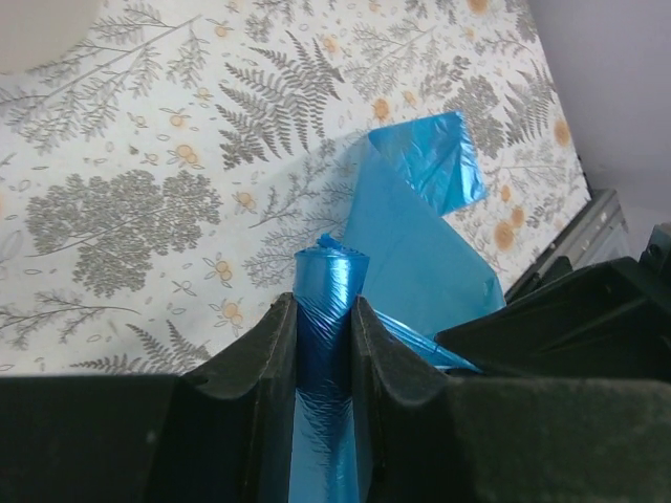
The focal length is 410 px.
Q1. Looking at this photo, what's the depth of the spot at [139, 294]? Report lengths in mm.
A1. Approximately 303 mm.

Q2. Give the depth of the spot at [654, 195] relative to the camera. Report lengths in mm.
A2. I'd estimate 651 mm.

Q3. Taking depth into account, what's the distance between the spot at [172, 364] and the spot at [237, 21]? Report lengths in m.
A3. Around 0.287 m, point to point.

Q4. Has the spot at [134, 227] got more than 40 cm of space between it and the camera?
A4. Nope

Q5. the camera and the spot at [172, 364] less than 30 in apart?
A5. Yep

